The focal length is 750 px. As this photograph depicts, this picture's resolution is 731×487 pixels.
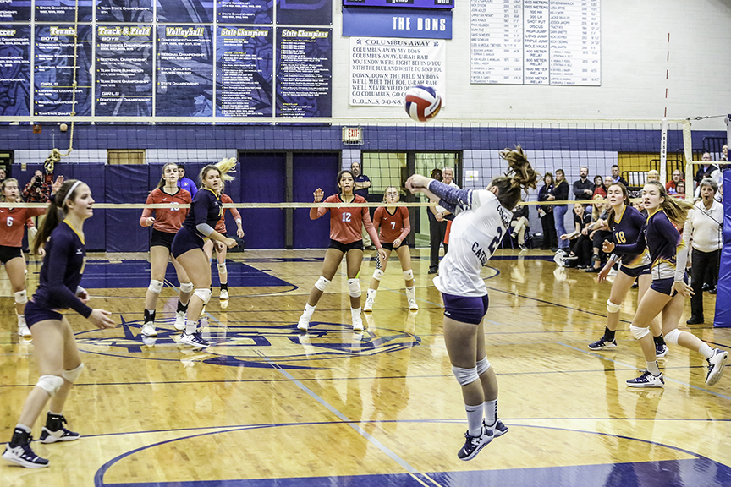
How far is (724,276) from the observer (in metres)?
8.77

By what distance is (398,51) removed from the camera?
18484 mm

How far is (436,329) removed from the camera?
8.38 metres

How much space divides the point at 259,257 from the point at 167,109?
4154 millimetres

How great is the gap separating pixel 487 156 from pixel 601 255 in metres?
4.84

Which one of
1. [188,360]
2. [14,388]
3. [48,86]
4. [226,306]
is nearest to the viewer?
[14,388]

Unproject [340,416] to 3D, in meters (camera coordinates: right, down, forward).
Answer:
(-0.17, 1.15, 5.00)

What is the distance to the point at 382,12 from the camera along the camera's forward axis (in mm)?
18453

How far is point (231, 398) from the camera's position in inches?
212

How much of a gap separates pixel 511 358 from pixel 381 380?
1.52 metres

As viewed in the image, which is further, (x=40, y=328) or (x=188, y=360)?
(x=188, y=360)

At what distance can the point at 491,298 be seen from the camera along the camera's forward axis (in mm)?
10938

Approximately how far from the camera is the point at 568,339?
7.88 m

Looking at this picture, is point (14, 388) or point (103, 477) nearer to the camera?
point (103, 477)

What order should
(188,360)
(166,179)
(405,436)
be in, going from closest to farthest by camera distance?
(405,436)
(188,360)
(166,179)

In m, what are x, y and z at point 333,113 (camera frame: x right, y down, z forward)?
(-0.77, -3.15, 18.31)

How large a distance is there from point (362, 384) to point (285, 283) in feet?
21.4

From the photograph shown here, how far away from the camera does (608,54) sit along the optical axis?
1933cm

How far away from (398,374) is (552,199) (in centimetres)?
1188

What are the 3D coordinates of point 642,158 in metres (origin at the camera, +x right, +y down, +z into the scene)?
(7.18, -2.20, 19.56)

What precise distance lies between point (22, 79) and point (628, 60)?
14.8 metres

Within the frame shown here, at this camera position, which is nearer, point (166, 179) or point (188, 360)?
point (188, 360)

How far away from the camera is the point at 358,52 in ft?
60.4
